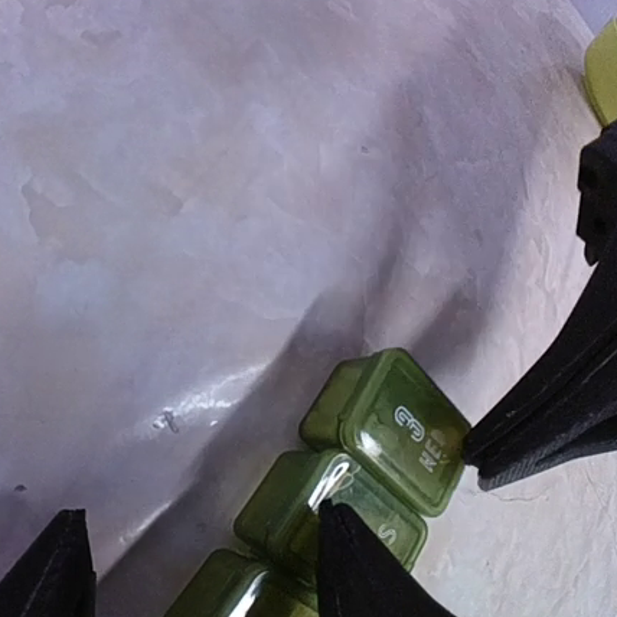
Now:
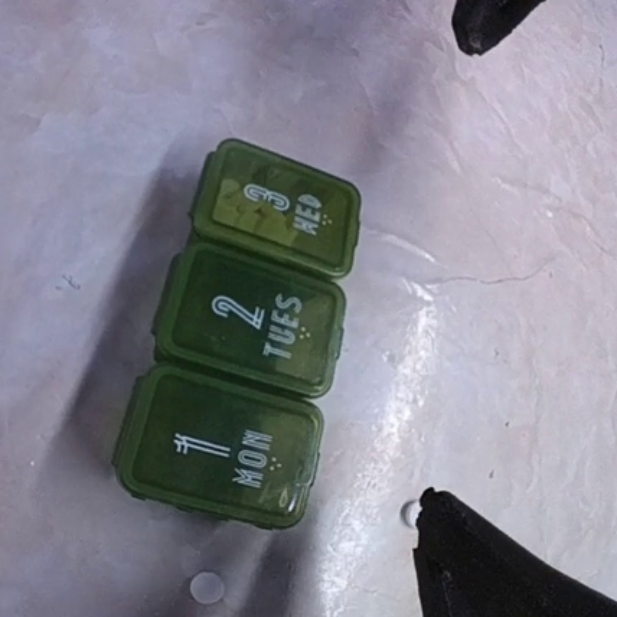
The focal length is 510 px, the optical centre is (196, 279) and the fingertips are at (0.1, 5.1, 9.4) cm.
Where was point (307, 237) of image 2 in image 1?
[425, 473]
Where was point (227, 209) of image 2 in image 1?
[377, 426]
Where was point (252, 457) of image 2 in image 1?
out of view
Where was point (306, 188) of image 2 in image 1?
[439, 422]
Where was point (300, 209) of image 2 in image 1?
[429, 444]
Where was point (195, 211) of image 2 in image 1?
[349, 416]
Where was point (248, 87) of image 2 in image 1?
[389, 245]
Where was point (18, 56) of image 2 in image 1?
[174, 104]
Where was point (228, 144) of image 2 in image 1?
[395, 353]
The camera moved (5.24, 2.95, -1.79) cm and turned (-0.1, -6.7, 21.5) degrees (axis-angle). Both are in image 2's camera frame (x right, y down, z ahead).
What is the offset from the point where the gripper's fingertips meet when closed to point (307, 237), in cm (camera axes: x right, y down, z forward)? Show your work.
Same point in image 1: (425, 473)
Lens distortion: too large to triangulate
Depth ≈ 12.0 cm
Right of the camera = (x - centre x) * depth / focal length = (307 - 196) * 12.0 / 510 = 2.6 cm
Down from the camera = (y - centre y) * depth / focal length = (237 - 279) * 12.0 / 510 = -1.0 cm
From the fingertips = (right, down, depth) - fingertips = (2.6, -1.0, 12.0) - (0.1, 5.1, 9.4) = (2.5, -6.1, 2.6) cm
Between the fingers? no
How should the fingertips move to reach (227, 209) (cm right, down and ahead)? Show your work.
Same point in image 1: (377, 426)
Lens distortion: large, but it mostly cancels out here
With the camera's turn undone = (377, 426) rotated by (0.1, 6.7, -21.5) degrees = (491, 341)
Shift in x = 491 - 227 = 264 px
Pixels from centre = 491 - 196 = 295 px
Depth = (focal length * move right - pixels from centre * move ahead) / shift = (510 * 5.24 - 295 * (-1.79)) / 264 = (2672.4 - (-528.05)) / 264 = 3200.45 / 264 = 12.1 cm
Right of the camera = (x - centre x) * depth / focal length = (227 - 196) * 12.1 / 510 = 0.7 cm
Down from the camera = (y - centre y) * depth / focal length = (209 - 279) * 12.1 / 510 = -1.7 cm
From the fingertips = (right, down, depth) - fingertips = (0.7, -1.7, 12.1) - (0.1, 5.1, 9.4) = (0.6, -6.8, 2.7) cm
Between the fingers? no
